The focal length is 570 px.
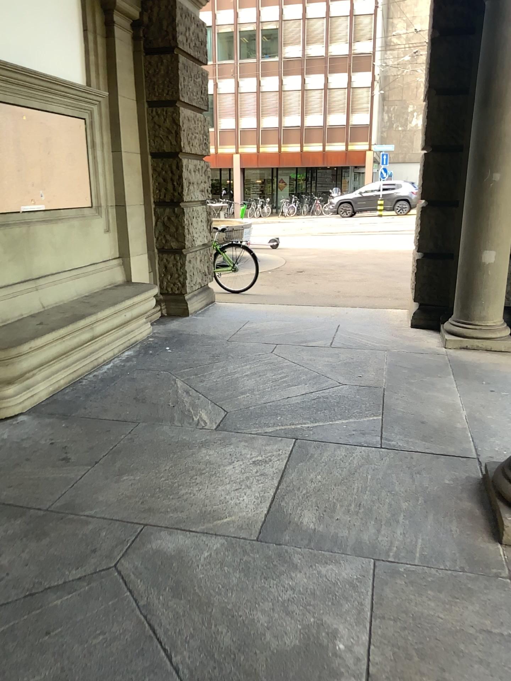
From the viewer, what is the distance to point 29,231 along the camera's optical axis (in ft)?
14.1

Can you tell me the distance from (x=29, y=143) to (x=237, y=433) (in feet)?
8.95

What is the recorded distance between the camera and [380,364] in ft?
15.0

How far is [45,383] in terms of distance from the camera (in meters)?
3.92

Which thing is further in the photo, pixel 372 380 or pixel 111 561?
pixel 372 380

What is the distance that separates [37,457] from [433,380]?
280cm

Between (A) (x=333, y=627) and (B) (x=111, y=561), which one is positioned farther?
(B) (x=111, y=561)

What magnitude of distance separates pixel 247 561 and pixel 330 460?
3.10ft

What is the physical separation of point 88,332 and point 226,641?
2980mm

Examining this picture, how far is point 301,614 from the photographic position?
196 centimetres

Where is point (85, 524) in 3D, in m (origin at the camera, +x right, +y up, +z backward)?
(-0.74, -0.83, -2.47)

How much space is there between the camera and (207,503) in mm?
2637

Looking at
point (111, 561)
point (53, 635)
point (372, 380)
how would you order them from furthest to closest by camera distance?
point (372, 380), point (111, 561), point (53, 635)

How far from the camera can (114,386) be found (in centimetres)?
413

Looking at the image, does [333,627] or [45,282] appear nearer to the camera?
[333,627]

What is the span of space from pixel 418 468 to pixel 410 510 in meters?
0.42

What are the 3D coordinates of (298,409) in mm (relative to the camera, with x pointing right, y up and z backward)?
(285, -501, -3709)

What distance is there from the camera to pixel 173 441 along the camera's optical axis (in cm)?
326

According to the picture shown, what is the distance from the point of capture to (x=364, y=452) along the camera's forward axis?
3.14 meters

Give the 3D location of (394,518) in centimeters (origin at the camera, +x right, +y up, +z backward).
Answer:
(62, -82, -251)

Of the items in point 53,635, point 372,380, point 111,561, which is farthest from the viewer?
point 372,380

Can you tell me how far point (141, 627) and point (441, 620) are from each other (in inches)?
40.2

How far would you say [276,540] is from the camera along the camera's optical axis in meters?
2.37
